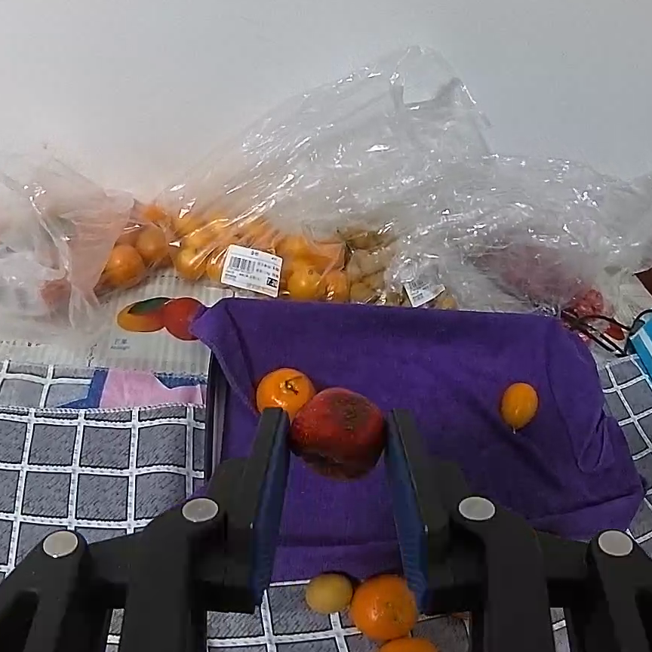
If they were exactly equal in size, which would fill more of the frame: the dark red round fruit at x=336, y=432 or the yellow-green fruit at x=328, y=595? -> the dark red round fruit
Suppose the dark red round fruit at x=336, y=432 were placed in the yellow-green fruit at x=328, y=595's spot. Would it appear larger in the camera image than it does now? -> no
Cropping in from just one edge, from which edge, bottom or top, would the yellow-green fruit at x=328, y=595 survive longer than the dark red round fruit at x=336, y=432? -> top
